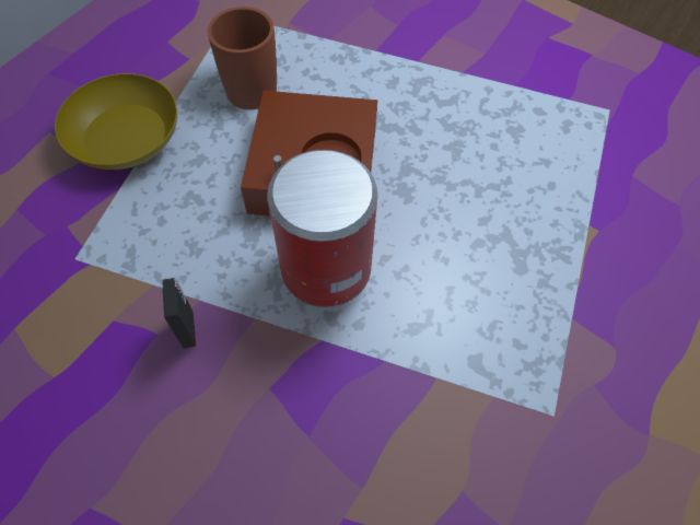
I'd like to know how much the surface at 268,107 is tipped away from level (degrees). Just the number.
0

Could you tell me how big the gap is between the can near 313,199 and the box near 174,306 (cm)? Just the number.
7.4

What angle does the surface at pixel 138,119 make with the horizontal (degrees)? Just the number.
0

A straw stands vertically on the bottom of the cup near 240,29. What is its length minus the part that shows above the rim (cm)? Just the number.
6.8

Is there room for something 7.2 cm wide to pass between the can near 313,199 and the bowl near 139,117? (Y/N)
Y

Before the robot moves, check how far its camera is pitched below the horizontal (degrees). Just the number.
61

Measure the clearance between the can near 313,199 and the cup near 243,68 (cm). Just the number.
14.4

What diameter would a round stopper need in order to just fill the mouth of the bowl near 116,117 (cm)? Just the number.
10.3

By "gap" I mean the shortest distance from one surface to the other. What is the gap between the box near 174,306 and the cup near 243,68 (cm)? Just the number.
20.8

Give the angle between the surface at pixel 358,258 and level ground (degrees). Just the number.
90

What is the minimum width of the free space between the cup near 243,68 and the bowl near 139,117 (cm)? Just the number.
4.7

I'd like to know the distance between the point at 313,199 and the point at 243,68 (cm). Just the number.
19.6

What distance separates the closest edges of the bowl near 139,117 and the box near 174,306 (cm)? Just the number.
13.7

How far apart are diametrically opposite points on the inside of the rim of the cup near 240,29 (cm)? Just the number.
5.1

